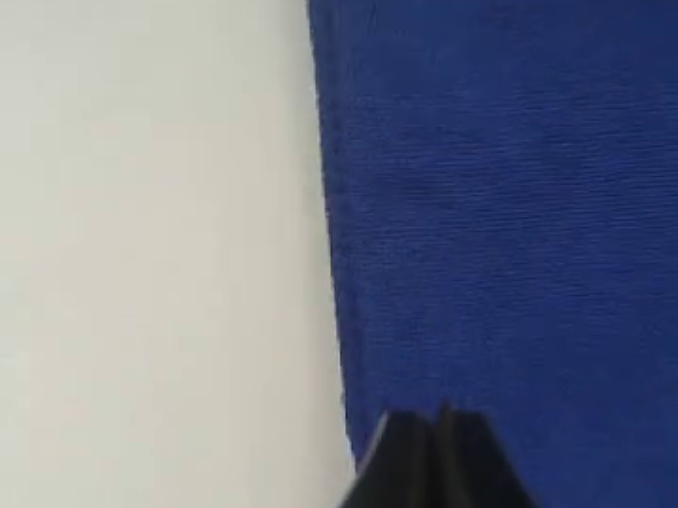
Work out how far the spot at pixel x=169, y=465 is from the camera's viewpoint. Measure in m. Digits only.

0.223

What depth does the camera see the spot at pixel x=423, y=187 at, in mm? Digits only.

217

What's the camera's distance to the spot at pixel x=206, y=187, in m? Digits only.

0.219

